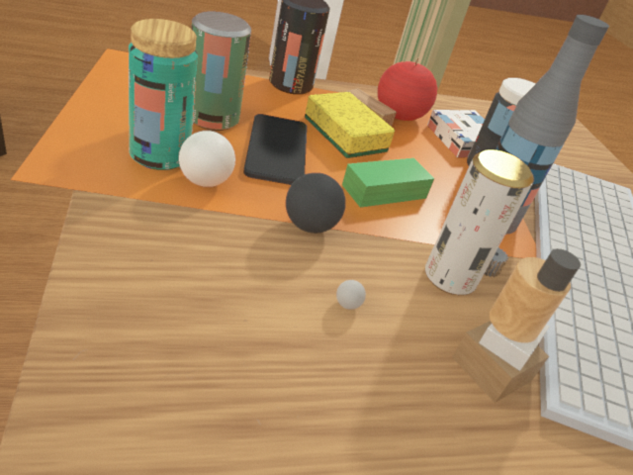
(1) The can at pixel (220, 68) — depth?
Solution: 62.4 cm.
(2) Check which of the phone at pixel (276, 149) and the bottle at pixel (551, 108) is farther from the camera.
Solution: The phone.
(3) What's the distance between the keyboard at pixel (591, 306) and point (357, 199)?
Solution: 25.8 cm.
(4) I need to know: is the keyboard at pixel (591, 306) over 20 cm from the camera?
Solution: Yes.
